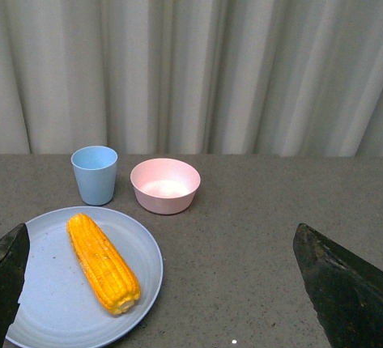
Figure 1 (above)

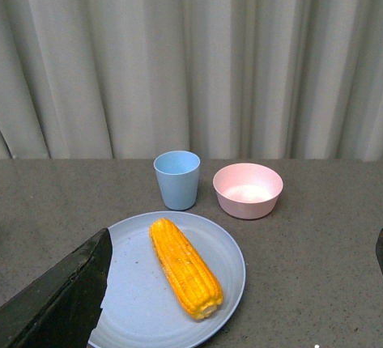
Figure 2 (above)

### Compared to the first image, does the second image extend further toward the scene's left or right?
Left

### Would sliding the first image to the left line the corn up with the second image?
No

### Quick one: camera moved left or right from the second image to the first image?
Right

